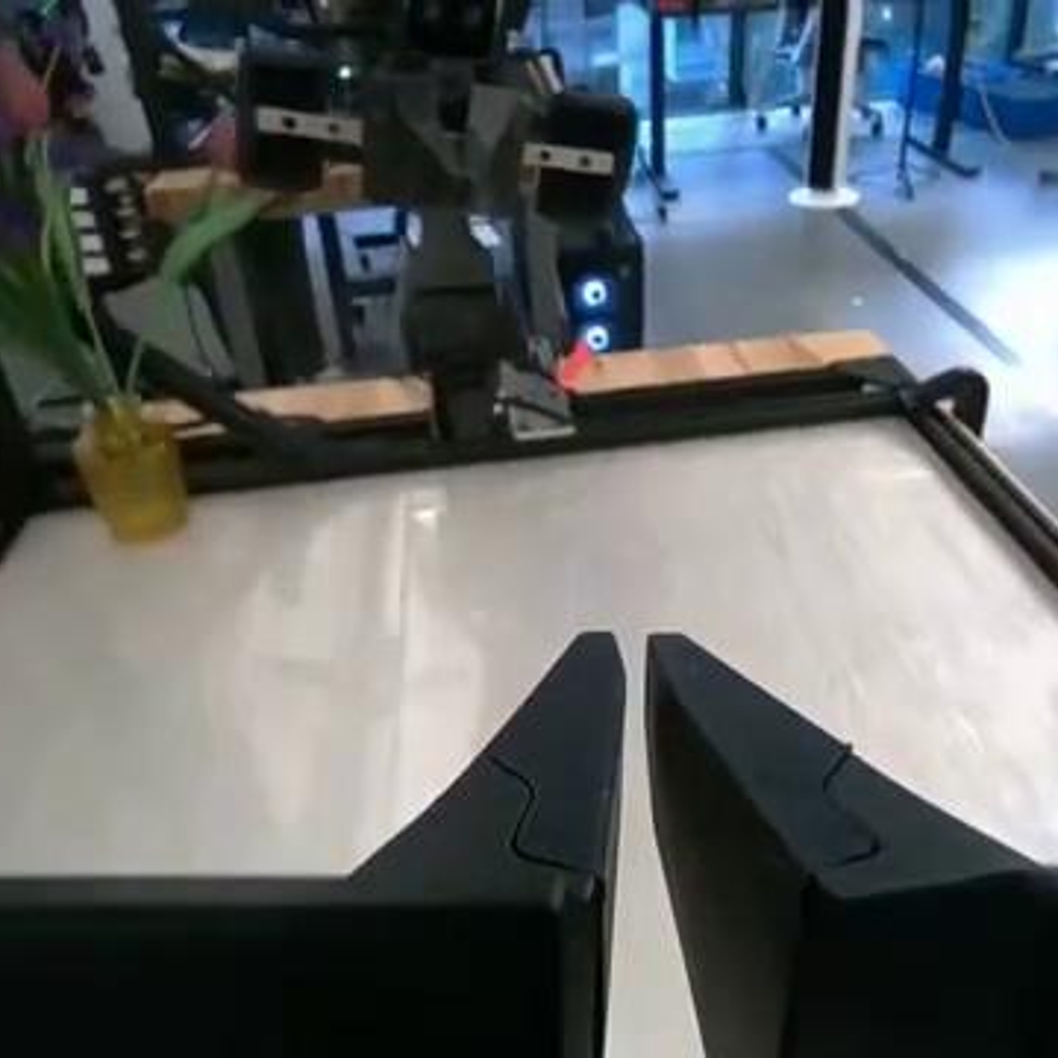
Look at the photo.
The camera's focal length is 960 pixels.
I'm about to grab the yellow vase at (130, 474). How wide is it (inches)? 2.7 inches.
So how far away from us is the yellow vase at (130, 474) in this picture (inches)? 27.4 inches.
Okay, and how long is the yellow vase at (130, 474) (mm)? 113 millimeters.
